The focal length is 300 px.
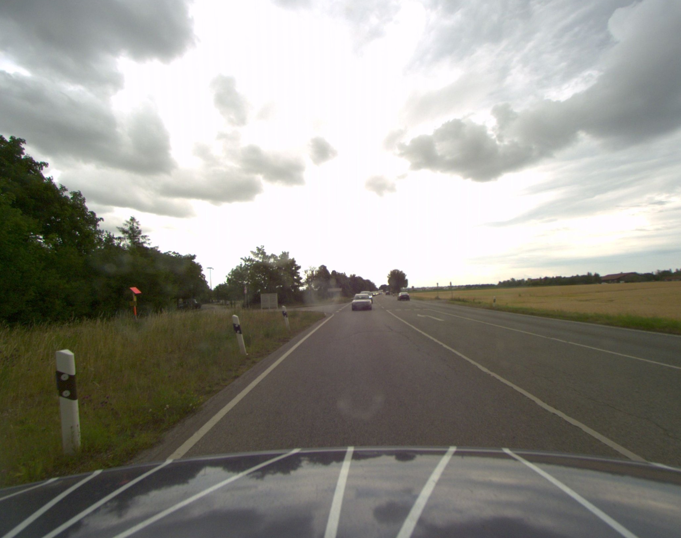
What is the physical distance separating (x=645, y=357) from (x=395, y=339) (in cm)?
630

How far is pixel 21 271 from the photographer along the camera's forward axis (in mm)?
11926

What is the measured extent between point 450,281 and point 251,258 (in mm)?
31027

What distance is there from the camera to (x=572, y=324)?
43.3 feet

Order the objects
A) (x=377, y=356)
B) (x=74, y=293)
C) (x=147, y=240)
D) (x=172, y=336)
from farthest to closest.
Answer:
(x=147, y=240)
(x=74, y=293)
(x=172, y=336)
(x=377, y=356)

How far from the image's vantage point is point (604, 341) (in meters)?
8.82

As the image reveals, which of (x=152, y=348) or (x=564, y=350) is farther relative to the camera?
(x=152, y=348)

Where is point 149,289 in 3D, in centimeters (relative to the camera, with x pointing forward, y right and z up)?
(1986, -1216, -141)

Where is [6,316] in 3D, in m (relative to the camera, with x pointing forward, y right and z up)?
(11.46, -12.20, -1.80)

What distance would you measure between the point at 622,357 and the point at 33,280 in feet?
61.5

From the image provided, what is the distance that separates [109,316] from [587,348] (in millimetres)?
19739

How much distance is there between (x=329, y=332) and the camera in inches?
496

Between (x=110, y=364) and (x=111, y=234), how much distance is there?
48.4m

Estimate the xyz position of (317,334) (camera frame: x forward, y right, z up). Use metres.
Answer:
(11.79, -0.85, -2.63)

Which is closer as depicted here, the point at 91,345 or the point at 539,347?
the point at 539,347

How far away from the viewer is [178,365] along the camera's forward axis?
24.9ft

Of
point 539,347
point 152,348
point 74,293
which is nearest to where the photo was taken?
point 539,347

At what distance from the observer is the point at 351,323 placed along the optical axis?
635 inches

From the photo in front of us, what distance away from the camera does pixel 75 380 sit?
237 inches

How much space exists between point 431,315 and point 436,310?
476 centimetres

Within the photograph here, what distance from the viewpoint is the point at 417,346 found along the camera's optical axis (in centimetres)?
871

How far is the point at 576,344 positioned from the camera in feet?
27.8

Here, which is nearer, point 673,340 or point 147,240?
point 673,340
